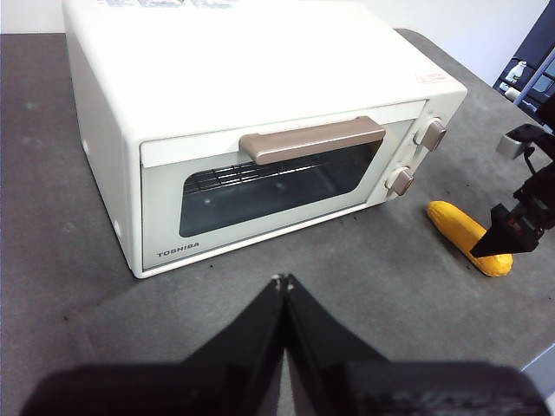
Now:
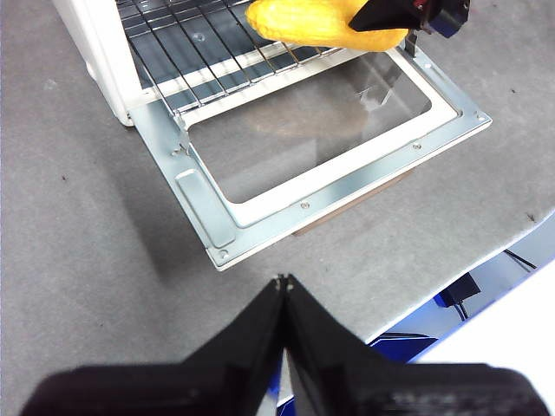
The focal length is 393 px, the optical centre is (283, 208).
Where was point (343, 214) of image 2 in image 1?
hidden
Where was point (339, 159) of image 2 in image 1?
hidden
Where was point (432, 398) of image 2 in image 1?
on the gripper
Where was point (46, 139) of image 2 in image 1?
[55, 279]
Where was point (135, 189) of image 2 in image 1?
[132, 336]
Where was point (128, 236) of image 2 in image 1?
hidden
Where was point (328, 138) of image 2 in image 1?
hidden
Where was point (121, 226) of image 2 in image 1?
hidden
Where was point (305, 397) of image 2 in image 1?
on the gripper
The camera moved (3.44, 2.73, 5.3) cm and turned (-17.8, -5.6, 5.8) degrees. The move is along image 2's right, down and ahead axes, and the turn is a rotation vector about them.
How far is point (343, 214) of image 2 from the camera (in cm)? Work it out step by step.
Match in image 1: hidden, so can't triangulate
Depth ≈ 36.3 cm
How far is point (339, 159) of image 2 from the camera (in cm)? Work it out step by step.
Match in image 1: hidden, so can't triangulate
Depth ≈ 33.3 cm
